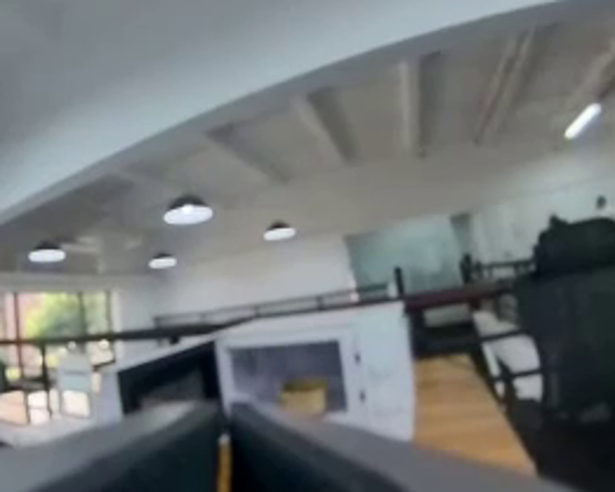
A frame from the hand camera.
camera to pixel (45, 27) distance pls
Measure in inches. 85.0in
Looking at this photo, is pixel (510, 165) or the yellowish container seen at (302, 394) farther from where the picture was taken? Pixel (510, 165)
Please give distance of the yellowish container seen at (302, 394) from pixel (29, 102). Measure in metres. 3.264m
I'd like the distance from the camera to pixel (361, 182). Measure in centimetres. 561.1cm
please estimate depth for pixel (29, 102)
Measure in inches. 92.5in
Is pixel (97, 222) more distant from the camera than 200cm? Yes
